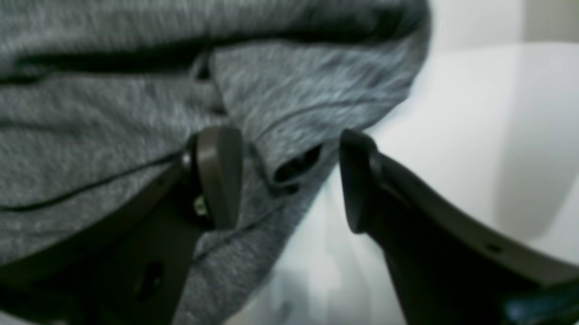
[request] Is point (38, 138) more remote from the camera than point (576, 100)?
(A) No
(B) Yes
[reply] (A) No
[request] depth of point (514, 212)
(A) 18.7 centimeters
(B) 4.7 centimeters
(C) 9.3 centimeters
(D) 37.4 centimeters
[reply] (A) 18.7 centimeters
[request] Which one is deeper in the image, point (347, 41) or point (375, 308)?
(A) point (375, 308)
(B) point (347, 41)
[reply] (A) point (375, 308)
[request] how far away is point (484, 188) from the camera in this shot
(A) 25.5 centimeters
(B) 18.1 centimeters
(C) 36.0 centimeters
[reply] (B) 18.1 centimeters
[request] what depth is point (208, 113) at
(A) 55.9 centimeters
(B) 113.8 centimeters
(C) 27.5 centimeters
(D) 13.5 centimeters
[reply] (D) 13.5 centimeters
